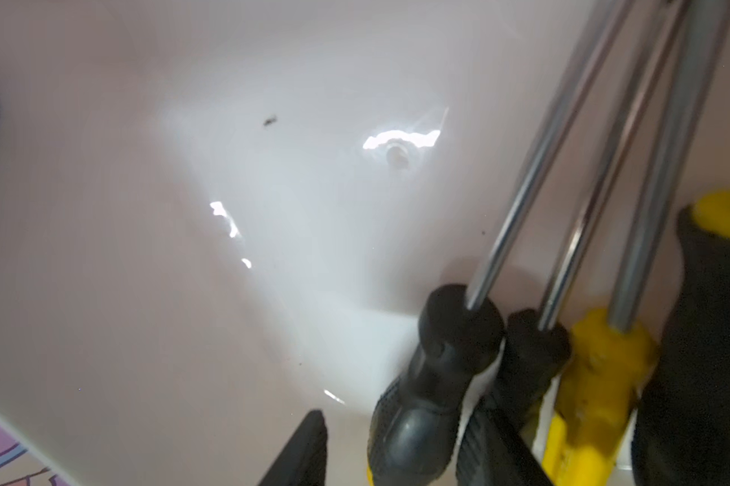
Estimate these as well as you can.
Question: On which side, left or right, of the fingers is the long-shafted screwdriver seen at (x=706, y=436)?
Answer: right

